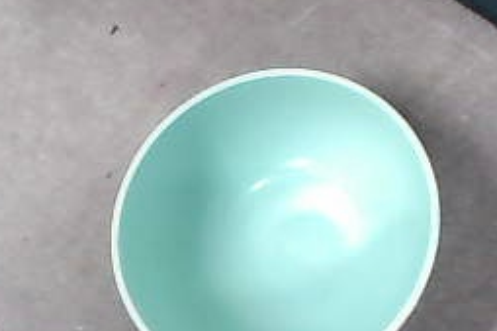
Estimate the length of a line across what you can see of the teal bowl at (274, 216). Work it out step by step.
True size: about 12.1 cm
Opposite edges: (112, 231), (437, 231)
Size in pixels = 437 - 112 = 325 px
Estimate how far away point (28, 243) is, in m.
0.411
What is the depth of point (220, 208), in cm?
37.5
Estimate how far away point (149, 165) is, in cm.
35.3
